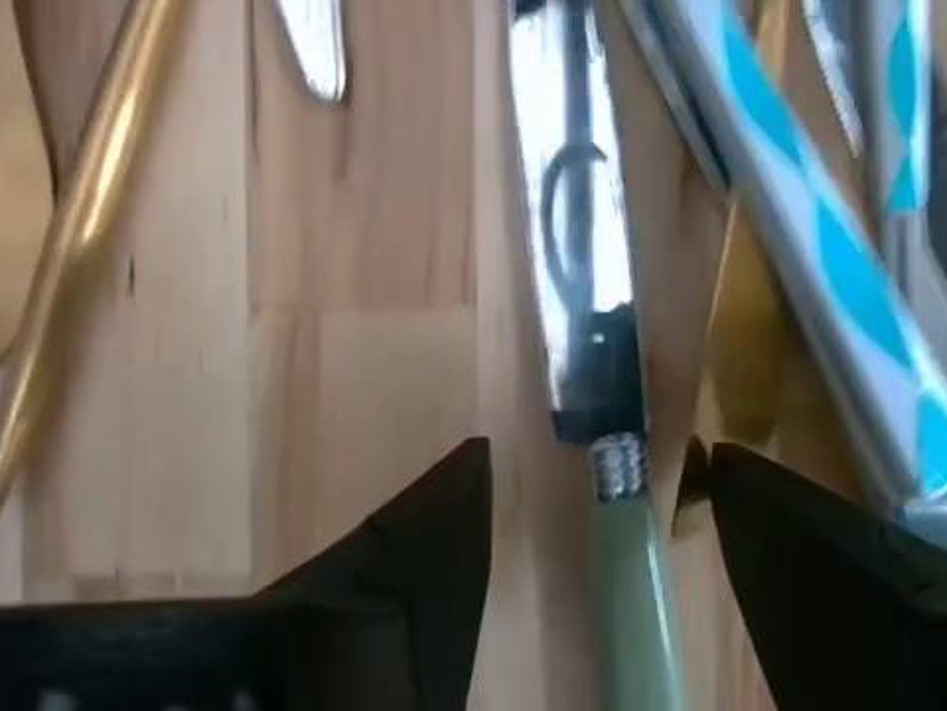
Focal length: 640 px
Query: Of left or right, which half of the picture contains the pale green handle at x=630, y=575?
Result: Right
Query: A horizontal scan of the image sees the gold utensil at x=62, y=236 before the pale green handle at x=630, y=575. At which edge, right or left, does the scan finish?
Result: Right
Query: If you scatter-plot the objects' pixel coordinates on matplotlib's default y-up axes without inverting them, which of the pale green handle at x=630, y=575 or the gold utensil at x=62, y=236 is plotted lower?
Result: The gold utensil
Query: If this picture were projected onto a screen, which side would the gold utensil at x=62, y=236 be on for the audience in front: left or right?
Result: Left
